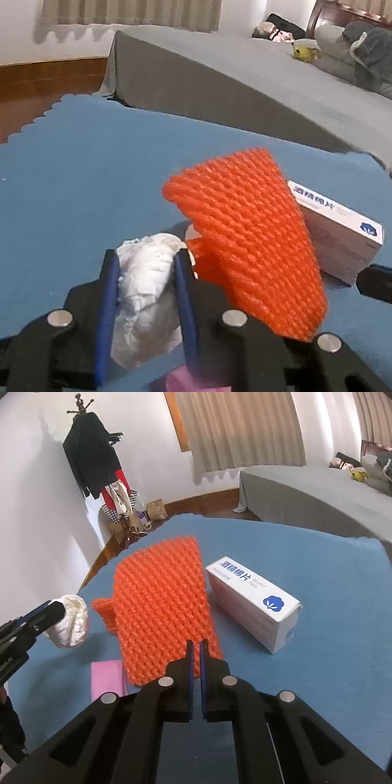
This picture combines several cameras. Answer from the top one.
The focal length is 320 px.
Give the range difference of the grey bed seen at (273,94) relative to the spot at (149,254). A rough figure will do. roughly 906 mm
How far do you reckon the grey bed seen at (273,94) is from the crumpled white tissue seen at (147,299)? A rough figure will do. roughly 1035 mm
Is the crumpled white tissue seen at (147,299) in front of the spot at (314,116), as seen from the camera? yes
